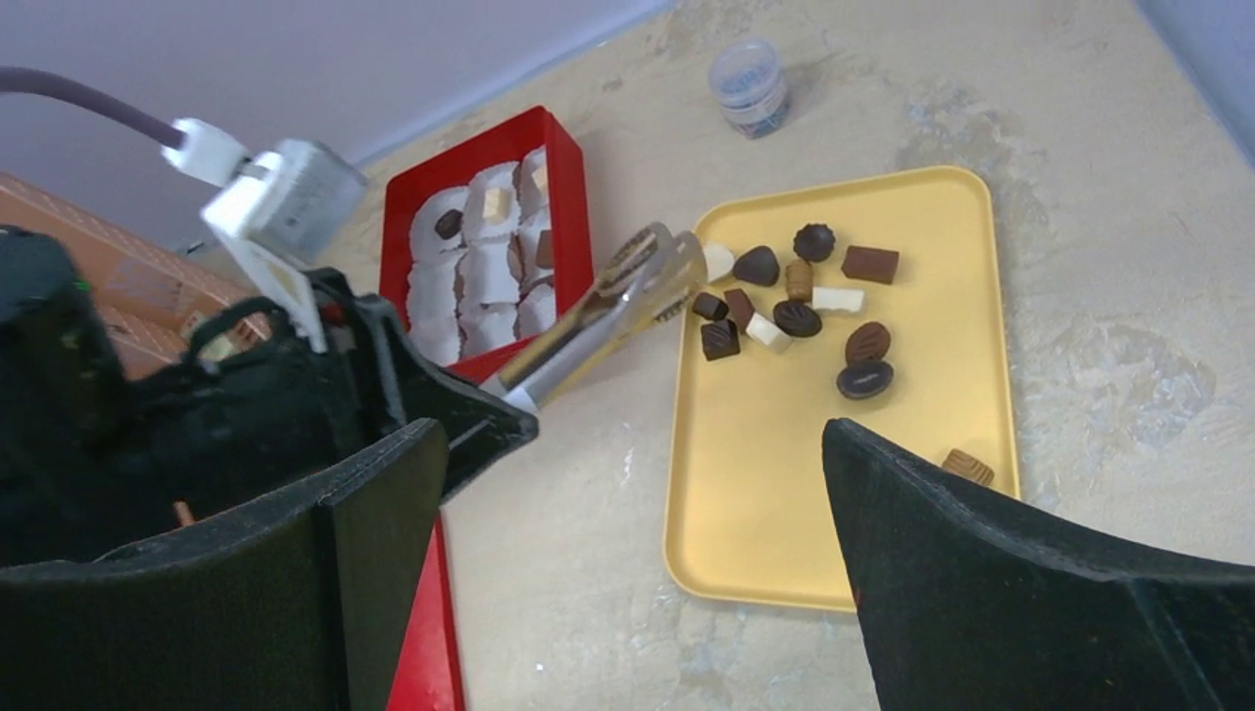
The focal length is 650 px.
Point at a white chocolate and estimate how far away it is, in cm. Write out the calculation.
Location: (829, 299)
Opposite edges: (811, 299), (863, 302)
Size in pixels = √((863 - 811)² + (302 - 299)²) = 52 px
Physical size ≈ 3.5 cm
Distance from the camera = focal length · physical size / size in pixels = 650 · 3.5 / 52 = 43.8 cm
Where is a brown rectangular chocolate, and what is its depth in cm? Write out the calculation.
Location: (869, 265)
Opposite edges: (843, 259), (896, 268)
Size in pixels = √((896 - 843)² + (268 - 259)²) = 54 px
Physical size ≈ 3.6 cm
Distance from the camera = focal length · physical size / size in pixels = 650 · 3.6 / 54 = 43.3 cm
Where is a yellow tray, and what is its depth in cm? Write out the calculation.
Location: (751, 547)
Opposite edges: (677, 410), (1008, 376)
Size in pixels = √((1008 - 677)² + (410 - 376)²) = 333 px
Physical size ≈ 22.3 cm
Distance from the camera = focal length · physical size / size in pixels = 650 · 22.3 / 333 = 43.5 cm
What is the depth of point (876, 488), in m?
0.116
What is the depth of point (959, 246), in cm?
44.1
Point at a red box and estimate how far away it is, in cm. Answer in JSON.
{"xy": [533, 129], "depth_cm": 62.5}
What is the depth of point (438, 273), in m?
0.654
